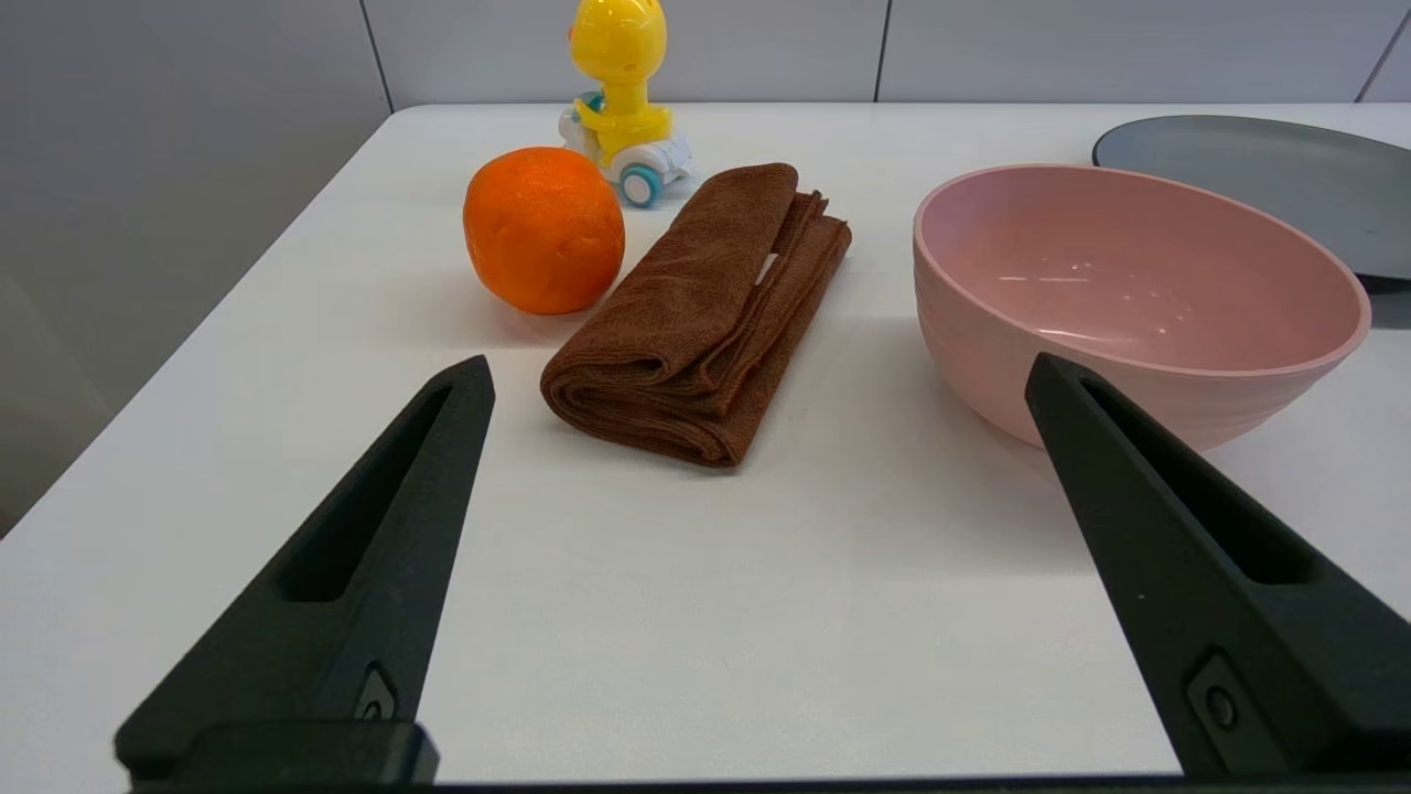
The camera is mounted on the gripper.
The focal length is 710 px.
The folded brown cloth has a width of 3 inches.
A straight line from the yellow duck at column 624, row 95 to the folded brown cloth at column 700, row 314 would be 8 inches long.
The yellow duck is at a depth of 16 inches.
The folded brown cloth lies at roughly 12 inches from the camera.
